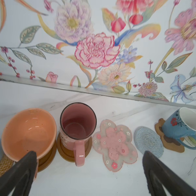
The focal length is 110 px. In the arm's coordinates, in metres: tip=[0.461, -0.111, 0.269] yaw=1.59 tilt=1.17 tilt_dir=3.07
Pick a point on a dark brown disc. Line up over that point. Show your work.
Dark brown disc: pixel (66, 153)
Going straight down, the gripper lands at: (69, 183)
Gap right in the picture ≈ -0.015 m
Gap up in the picture ≈ 0.064 m
Picture right, in the arm's axes = (cos(yaw), sin(yaw)) = (cos(1.59), sin(1.59)) = (-0.019, 1.000)
Picture up, in the arm's axes = (-sin(yaw), cos(yaw)) = (-1.000, -0.019)
Move = gap right × picture right + gap up × picture up = -0.015 × (-0.019, 1.000) + 0.064 × (-1.000, -0.019) = (-0.064, -0.016) m
Target = tip + move = (0.461, -0.111) + (-0.064, -0.016) = (0.397, -0.127) m
Distance to move = √((-0.064)² + (-0.016)²) = 0.066 m
Lined up already (within 0.02 m)? 0.066 ≥ 0.02, so no
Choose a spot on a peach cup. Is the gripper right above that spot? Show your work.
Peach cup: pixel (29, 134)
Going straight down, the gripper lands at: (69, 183)
Gap right in the picture ≈ -0.128 m
Gap up in the picture ≈ 0.107 m
Picture right, in the arm's axes = (cos(yaw), sin(yaw)) = (cos(1.59), sin(1.59)) = (-0.019, 1.000)
Picture up, in the arm's axes = (-sin(yaw), cos(yaw)) = (-1.000, -0.019)
Move = gap right × picture right + gap up × picture up = -0.128 × (-0.019, 1.000) + 0.107 × (-1.000, -0.019) = (-0.105, -0.130) m
Target = tip + move = (0.461, -0.111) + (-0.105, -0.130) = (0.356, -0.241) m
Distance to move = √((-0.105)² + (-0.130)²) = 0.167 m
Lined up (within 0.02 m)? 0.167 ≥ 0.02, so no
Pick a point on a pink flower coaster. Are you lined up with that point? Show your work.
Pink flower coaster: pixel (115, 144)
Going straight down, the gripper lands at: (69, 183)
Gap right in the picture ≈ 0.142 m
Gap up in the picture ≈ 0.096 m
Picture right, in the arm's axes = (cos(yaw), sin(yaw)) = (cos(1.59), sin(1.59)) = (-0.019, 1.000)
Picture up, in the arm's axes = (-sin(yaw), cos(yaw)) = (-1.000, -0.019)
Move = gap right × picture right + gap up × picture up = 0.142 × (-0.019, 1.000) + 0.096 × (-1.000, -0.019) = (-0.099, 0.140) m
Target = tip + move = (0.461, -0.111) + (-0.099, 0.140) = (0.362, 0.029) m
Distance to move = √((-0.099)² + 0.140²) = 0.171 m
Lined up (within 0.02 m)? 0.171 ≥ 0.02, so no
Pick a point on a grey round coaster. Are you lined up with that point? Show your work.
Grey round coaster: pixel (148, 140)
Going straight down, the gripper lands at: (69, 183)
Gap right in the picture ≈ 0.273 m
Gap up in the picture ≈ 0.116 m
Picture right, in the arm's axes = (cos(yaw), sin(yaw)) = (cos(1.59), sin(1.59)) = (-0.019, 1.000)
Picture up, in the arm's axes = (-sin(yaw), cos(yaw)) = (-1.000, -0.019)
Move = gap right × picture right + gap up × picture up = 0.273 × (-0.019, 1.000) + 0.116 × (-1.000, -0.019) = (-0.121, 0.271) m
Target = tip + move = (0.461, -0.111) + (-0.121, 0.271) = (0.340, 0.160) m
Distance to move = √((-0.121)² + 0.271²) = 0.297 m
Lined up (within 0.02 m)? 0.297 ≥ 0.02, so no
